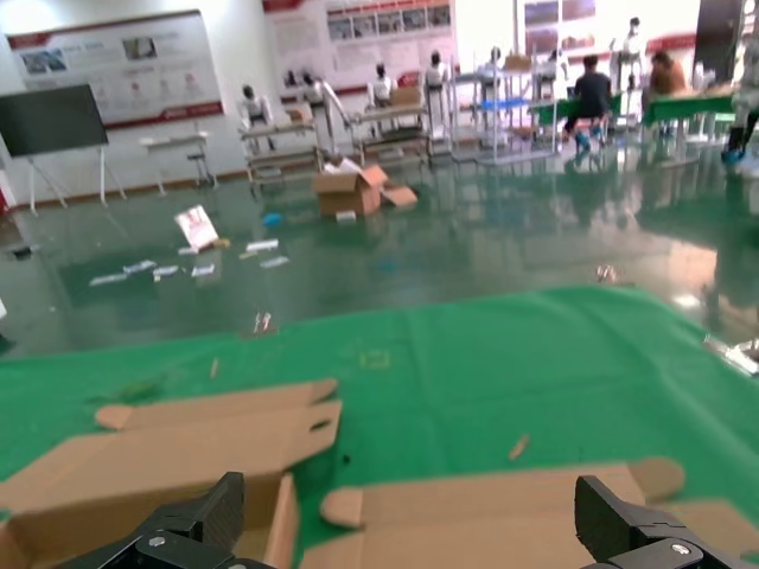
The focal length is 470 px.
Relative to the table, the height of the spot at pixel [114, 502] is 2 inches.
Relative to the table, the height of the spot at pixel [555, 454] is 0 inches.
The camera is 13 inches above the table.
